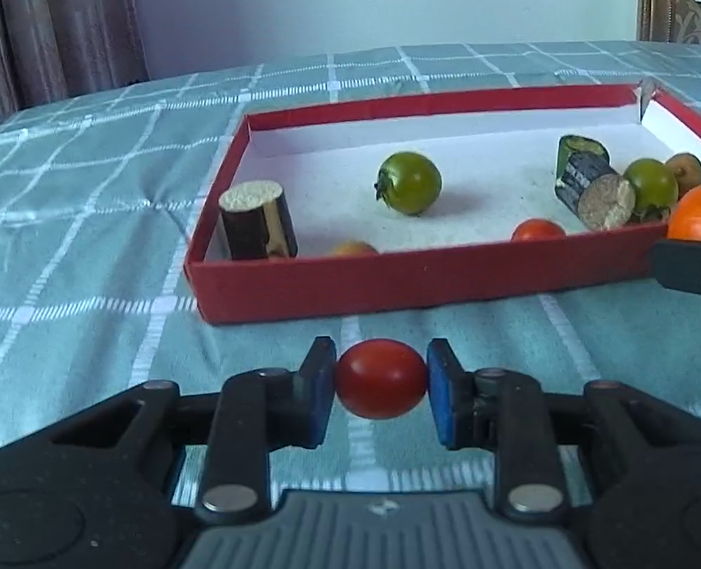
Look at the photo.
(1) Depth ordering question: the red box @ x=398, y=276 in front of the point at x=172, y=24 relative to the camera? Return a boolean.
Solution: True
(2) So how far away from us is the small red tomato @ x=379, y=378 in this picture (mm)? No need to be exact.
Solution: 143 mm.
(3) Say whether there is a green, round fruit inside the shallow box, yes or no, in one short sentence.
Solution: Yes, there is a green, round fruit inside the box.
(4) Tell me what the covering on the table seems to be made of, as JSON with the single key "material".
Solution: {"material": "fabric"}
(5) Give me the direct distance from the small red tomato @ x=379, y=378 to the red box @ x=398, y=276. I need it in mm. No need to be exact.
Solution: 79 mm.
(6) Along the viewing direction, how far away is the teal checked cloth @ x=49, y=212 (mm)? No need to be exact.
Solution: 342 mm.
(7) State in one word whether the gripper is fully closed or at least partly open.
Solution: Open
